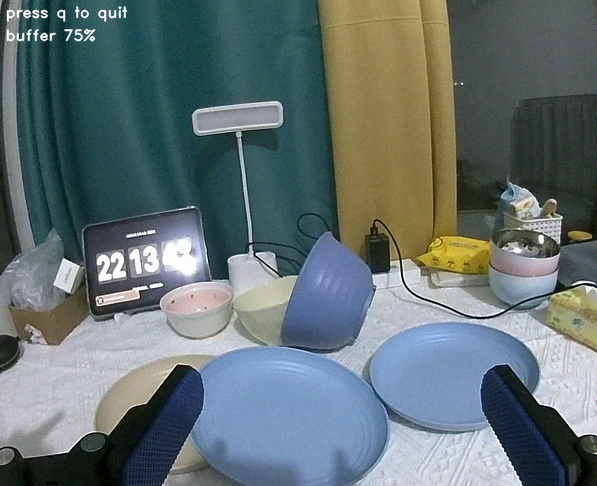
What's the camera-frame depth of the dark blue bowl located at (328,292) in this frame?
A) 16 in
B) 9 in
A

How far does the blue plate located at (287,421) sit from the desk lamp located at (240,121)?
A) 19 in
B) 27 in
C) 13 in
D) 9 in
A

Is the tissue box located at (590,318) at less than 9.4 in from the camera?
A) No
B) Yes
A

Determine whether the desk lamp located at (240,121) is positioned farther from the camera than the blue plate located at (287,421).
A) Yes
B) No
A

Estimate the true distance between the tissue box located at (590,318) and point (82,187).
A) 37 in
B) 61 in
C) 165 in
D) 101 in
A

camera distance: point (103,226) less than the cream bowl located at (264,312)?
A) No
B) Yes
A

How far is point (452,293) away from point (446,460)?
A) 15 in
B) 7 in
A

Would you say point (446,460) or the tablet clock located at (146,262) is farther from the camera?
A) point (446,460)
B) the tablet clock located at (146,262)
B

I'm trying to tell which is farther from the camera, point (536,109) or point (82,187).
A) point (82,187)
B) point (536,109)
B

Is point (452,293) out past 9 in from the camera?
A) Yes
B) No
A

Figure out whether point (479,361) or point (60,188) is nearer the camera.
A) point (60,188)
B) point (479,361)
B

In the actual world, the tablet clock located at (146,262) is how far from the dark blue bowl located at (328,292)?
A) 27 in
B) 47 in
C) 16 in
C

